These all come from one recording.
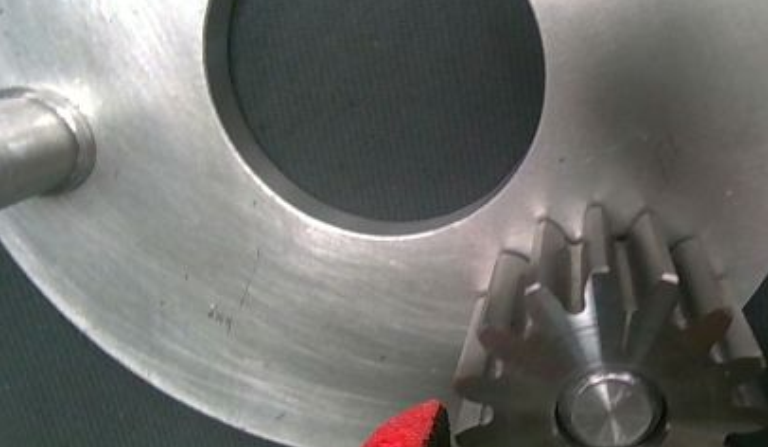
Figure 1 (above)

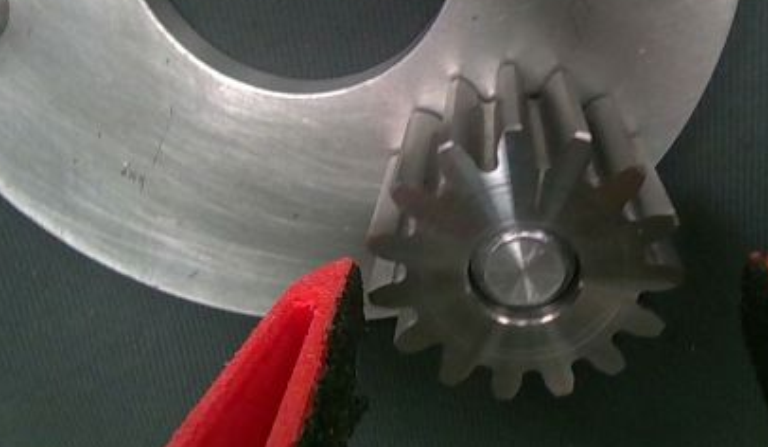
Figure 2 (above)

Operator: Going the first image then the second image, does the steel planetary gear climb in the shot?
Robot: yes
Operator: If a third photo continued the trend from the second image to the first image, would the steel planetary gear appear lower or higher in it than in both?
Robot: lower
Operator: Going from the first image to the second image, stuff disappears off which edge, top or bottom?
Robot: top
